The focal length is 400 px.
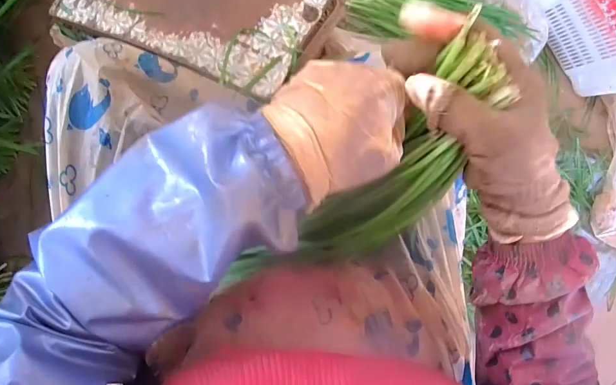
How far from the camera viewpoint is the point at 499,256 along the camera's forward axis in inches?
10.05

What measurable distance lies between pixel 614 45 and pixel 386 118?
2.788 feet

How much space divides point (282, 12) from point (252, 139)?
0.42 meters

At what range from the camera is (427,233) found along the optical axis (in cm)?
38.7

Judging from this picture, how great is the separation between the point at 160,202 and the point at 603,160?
113.6 centimetres

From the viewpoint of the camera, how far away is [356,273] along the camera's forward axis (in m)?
0.35

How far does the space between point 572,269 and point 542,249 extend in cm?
2.7

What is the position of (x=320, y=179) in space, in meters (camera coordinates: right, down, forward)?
(0.007, -0.007, 0.219)

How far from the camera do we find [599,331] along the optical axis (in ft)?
3.06

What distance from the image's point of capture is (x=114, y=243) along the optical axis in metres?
0.19

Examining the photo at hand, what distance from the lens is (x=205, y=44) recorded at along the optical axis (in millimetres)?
535

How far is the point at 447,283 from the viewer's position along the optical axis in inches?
14.80

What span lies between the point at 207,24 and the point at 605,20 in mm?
829

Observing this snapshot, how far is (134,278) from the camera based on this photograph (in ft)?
0.64

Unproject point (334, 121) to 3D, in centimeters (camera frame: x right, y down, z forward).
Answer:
(1.4, -3.9, 21.4)

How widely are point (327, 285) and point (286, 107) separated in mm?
150

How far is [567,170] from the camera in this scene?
85.3cm

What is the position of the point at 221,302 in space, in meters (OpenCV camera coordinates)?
(-0.067, 0.082, 0.289)
